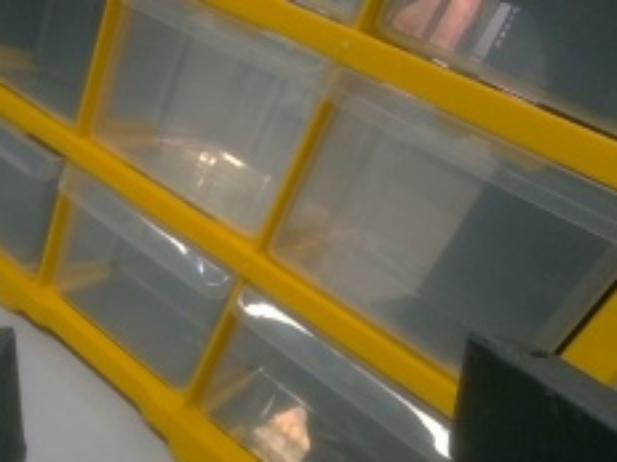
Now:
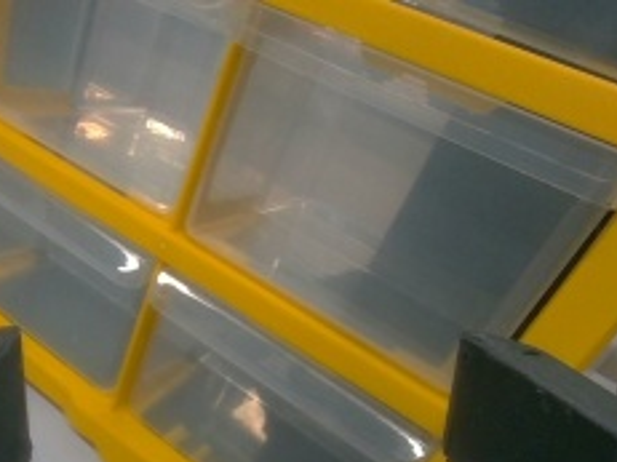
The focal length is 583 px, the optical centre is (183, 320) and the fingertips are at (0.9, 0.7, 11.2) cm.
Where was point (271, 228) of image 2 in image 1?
[333, 255]
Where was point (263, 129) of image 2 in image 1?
[333, 169]
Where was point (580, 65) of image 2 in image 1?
[615, 135]
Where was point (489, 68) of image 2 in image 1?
[541, 134]
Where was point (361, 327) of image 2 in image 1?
[415, 342]
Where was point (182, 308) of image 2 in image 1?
[260, 318]
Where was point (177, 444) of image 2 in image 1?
[241, 440]
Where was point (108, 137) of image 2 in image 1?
[198, 169]
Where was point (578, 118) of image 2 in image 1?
[613, 178]
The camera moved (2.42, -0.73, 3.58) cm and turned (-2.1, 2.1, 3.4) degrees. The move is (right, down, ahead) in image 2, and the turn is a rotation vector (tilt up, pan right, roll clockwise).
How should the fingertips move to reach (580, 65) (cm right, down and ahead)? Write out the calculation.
In image 1: (615, 135)
Lens distortion: small
Without the rotation = (615, 135) rotated by (2.1, -2.1, -3.4) degrees = (576, 92)
Disparity in y = 92 - 65 = 27 px
Pixels from centre = 92 - 320 = -228 px
Depth = (focal length * move down - pixels from centre * move ahead) / disparity = (583 * (-0.73) - (-228) * 3.58) / 27 = (-425.59 - (-816.24)) / 27 = 390.65 / 27 = 14.5 cm
Right of the camera = (x - centre x) * depth / focal length = (580 - 183) * 14.5 / 583 = 9.9 cm
Down from the camera = (y - centre y) * depth / focal length = (65 - 320) * 14.5 / 583 = -6.3 cm
From the fingertips = (right, down, depth) - fingertips = (9.9, -6.3, 14.5) - (0.9, 0.7, 11.2) = (9.0, -7.0, 3.3) cm
Would closing now pinch that exact spot? no
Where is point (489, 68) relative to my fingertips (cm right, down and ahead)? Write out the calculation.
In image 1: (541, 134)
Lens distortion: small
Without the rotation = (541, 134) rotated by (2.1, -2.1, -3.4) degrees = (505, 94)
Disparity in y = 94 - 68 = 26 px
Pixels from centre = 94 - 320 = -226 px
Depth = (focal length * move down - pixels from centre * move ahead) / disparity = (583 * (-0.73) - (-226) * 3.58) / 26 = (-425.59 - (-809.08)) / 26 = 383.49 / 26 = 14.7 cm
Right of the camera = (x - centre x) * depth / focal length = (489 - 183) * 14.7 / 583 = 7.7 cm
Down from the camera = (y - centre y) * depth / focal length = (68 - 320) * 14.7 / 583 = -6.4 cm
From the fingertips = (right, down, depth) - fingertips = (7.7, -6.4, 14.7) - (0.9, 0.7, 11.2) = (6.8, -7.1, 3.5) cm
Would closing now pinch that exact spot? no
